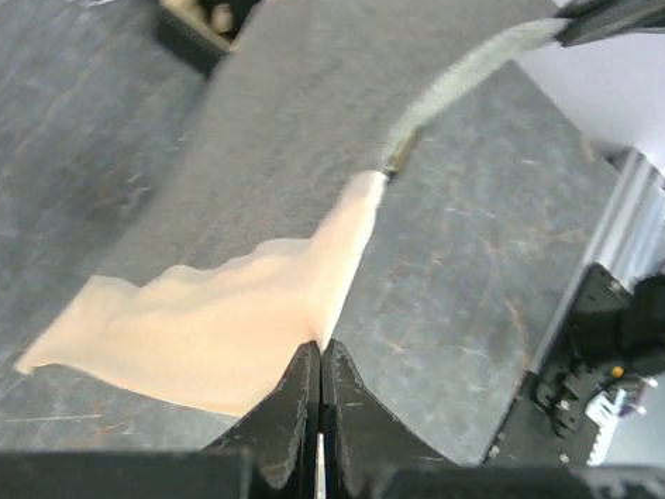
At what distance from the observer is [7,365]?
383 millimetres

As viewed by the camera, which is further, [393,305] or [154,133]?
[393,305]

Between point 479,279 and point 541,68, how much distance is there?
1.027 ft

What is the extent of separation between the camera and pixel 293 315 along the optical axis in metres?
0.15

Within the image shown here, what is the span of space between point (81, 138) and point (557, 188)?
52.8 centimetres

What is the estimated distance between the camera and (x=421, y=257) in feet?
1.84

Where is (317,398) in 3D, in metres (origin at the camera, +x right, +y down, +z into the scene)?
(-0.003, 0.028, 0.104)

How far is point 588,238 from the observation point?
2.220 ft

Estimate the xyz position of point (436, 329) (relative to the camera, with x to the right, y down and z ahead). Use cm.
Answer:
(10.3, 7.9, 54.7)

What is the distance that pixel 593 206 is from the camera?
0.70m

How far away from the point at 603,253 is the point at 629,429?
21.0cm

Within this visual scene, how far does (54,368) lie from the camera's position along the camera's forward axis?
15.53 inches

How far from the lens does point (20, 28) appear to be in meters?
0.45

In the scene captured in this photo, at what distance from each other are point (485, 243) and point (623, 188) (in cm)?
26.1

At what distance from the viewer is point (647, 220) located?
28.86 inches

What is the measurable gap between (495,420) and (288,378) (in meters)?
0.49

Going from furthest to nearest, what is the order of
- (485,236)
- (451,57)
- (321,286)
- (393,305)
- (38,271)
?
(485,236) → (393,305) → (38,271) → (451,57) → (321,286)

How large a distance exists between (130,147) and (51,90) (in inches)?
2.91

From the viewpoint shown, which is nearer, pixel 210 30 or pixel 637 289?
pixel 210 30

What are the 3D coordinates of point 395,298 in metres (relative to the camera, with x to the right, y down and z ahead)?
(0.061, 0.048, 0.536)

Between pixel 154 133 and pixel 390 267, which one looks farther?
pixel 390 267

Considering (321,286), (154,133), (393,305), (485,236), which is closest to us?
(321,286)

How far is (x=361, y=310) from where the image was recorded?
51.6cm
